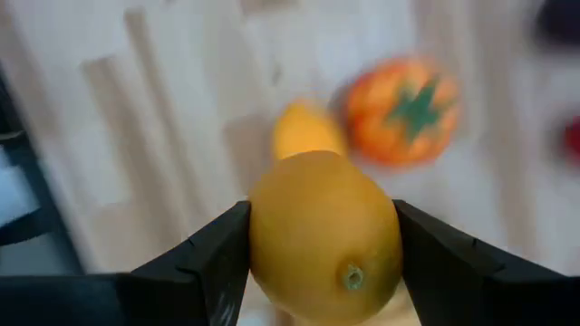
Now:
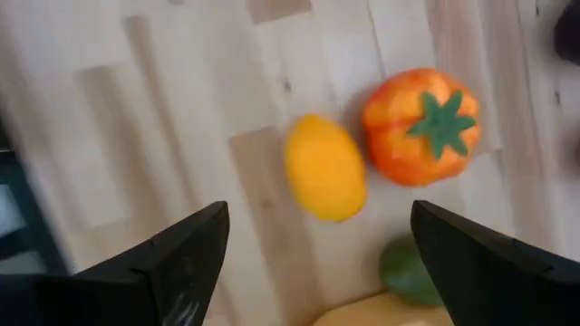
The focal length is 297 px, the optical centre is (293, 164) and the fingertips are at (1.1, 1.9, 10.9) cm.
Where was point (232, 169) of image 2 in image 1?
[227, 154]
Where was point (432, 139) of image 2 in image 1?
[407, 126]
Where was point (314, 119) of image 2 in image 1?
[302, 106]
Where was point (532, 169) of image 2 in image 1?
[517, 157]
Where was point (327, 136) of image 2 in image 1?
[315, 122]
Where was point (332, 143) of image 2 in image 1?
[317, 128]
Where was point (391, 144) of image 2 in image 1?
[371, 131]
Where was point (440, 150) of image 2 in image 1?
[415, 137]
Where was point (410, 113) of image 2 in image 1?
[388, 103]
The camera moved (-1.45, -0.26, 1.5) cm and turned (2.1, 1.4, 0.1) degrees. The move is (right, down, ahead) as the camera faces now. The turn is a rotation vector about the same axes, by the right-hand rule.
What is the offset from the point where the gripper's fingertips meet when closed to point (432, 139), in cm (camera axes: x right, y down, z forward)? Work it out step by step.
In image 1: (407, 126)
Lens distortion: small
Corrected for the turn = (407, 126) rotated by (-2.1, -1.4, -0.1) degrees = (398, 137)
Disparity in x = 398 − 432 = -34 px
Pixels from centre = 398 − 293 = 105 px
Depth = (focal length × move right − pixels from centre × move ahead) / disparity = (297 × (-1.45) − 105 × 1.5) / (-34) = (-430.65 − 157.5) / (-34) = -588.15 / (-34) = 17.3 cm
Right of the camera = (x − centre x) × depth / focal length = (432 − 293) × 17.3 / 297 = 8.1 cm
Down from the camera = (y − centre y) × depth / focal length = (139 − 164) × 17.3 / 297 = -1.5 cm
From the fingertips = (right, down, depth) − fingertips = (8.1, -1.5, 17.3) − (1.1, 1.9, 10.9) = (7.0, -3.4, 6.4) cm
Between the fingers? no
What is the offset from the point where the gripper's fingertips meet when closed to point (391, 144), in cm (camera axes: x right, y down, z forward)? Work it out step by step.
In image 1: (371, 131)
Lens distortion: small
Corrected for the turn = (371, 131) rotated by (-2.1, -1.4, -0.1) degrees = (363, 142)
Disparity in x = 363 − 391 = -28 px
Pixels from centre = 363 − 293 = 70 px
Depth = (focal length × move right − pixels from centre × move ahead) / disparity = (297 × (-1.45) − 70 × 1.5) / (-28) = (-430.65 − 105) / (-28) = -535.65 / (-28) = 19.1 cm
Right of the camera = (x − centre x) × depth / focal length = (391 − 293) × 19.1 / 297 = 6.3 cm
Down from the camera = (y − centre y) × depth / focal length = (144 − 164) × 19.1 / 297 = -1.3 cm
From the fingertips = (right, down, depth) − fingertips = (6.3, -1.3, 19.1) − (1.1, 1.9, 10.9) = (5.2, -3.2, 8.2) cm
Between the fingers? no
